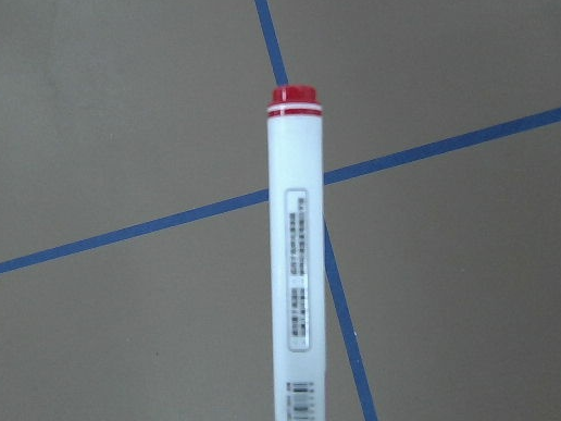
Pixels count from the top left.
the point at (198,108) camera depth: 44.0 cm
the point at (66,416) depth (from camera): 48.1 cm
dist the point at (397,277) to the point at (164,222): 20.7 cm
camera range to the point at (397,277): 41.1 cm
